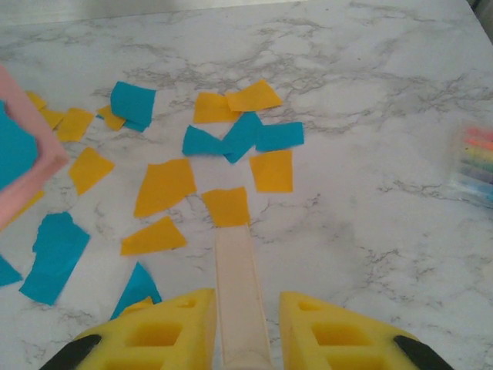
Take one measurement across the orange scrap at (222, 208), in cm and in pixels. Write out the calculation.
Physical size ≈ 4.3 cm
Edge pixels: (208, 210), (248, 205)
Size in the image = √((248 - 208)² + (210 - 205)²) = 40 px
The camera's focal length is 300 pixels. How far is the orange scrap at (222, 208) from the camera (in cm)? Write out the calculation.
Depth = focal length · physical size / size in the image = 300 · 4.3 / 40 = 32.2 cm
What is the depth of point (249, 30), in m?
0.457
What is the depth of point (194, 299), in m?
0.082
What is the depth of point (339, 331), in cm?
7.1
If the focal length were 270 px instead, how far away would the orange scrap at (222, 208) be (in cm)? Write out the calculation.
Depth = focal length · physical size / size in the image = 270 · 4.3 / 40 = 29.0 cm
